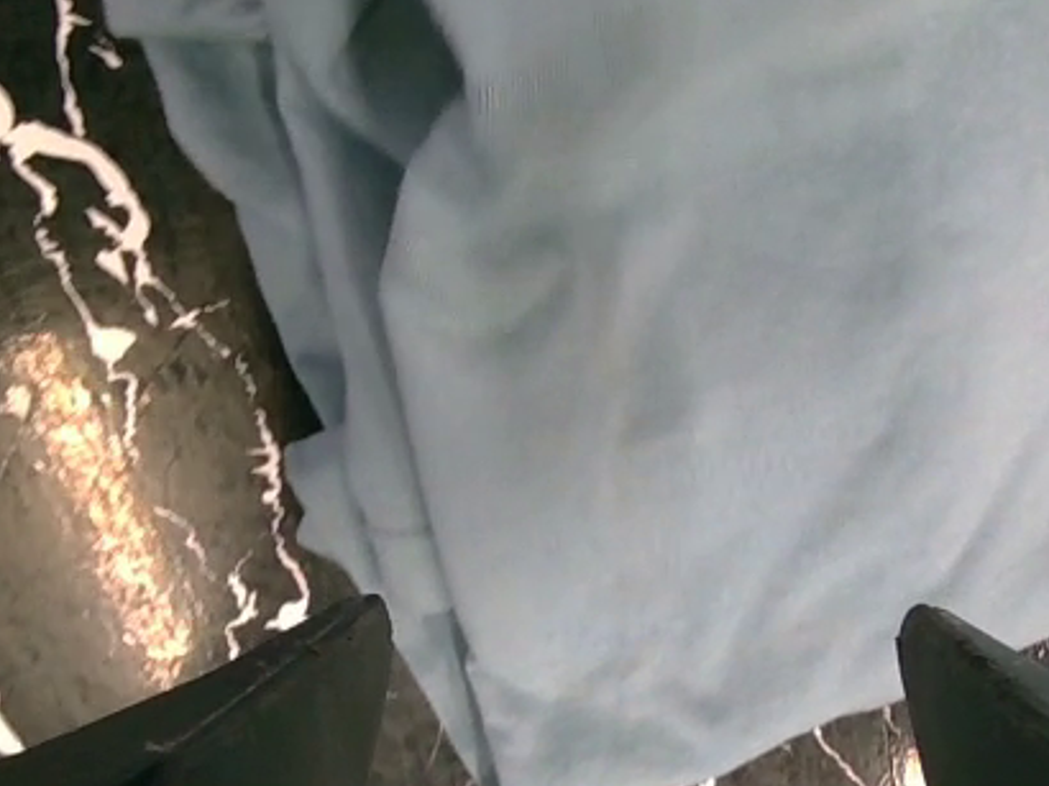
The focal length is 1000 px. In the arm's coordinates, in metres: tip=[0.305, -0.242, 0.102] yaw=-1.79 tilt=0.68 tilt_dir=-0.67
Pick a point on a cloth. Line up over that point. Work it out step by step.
Cloth: pixel (817, 259)
Where the gripper would land: (553, 530)
Gap right in the picture ≈ 0.056 m
Gap up in the picture ≈ 0.053 m
Picture right, in the arm's axes = (cos(yaw), sin(yaw)) = (cos(-1.79), sin(-1.79)) = (-0.217, -0.976)
Picture up, in the arm's axes = (-sin(yaw), cos(yaw)) = (0.976, -0.217)
Move = gap right × picture right + gap up × picture up = 0.056 × (-0.217, -0.976) + 0.053 × (0.976, -0.217) = (0.040, -0.066) m
Target = tip + move = (0.305, -0.242) + (0.040, -0.066) = (0.345, -0.308) m
Length of the move = √(0.040² + (-0.066)²) = 0.077 m
Lined up before the move (within 0.02 m)? 0.077 ≥ 0.02, so no
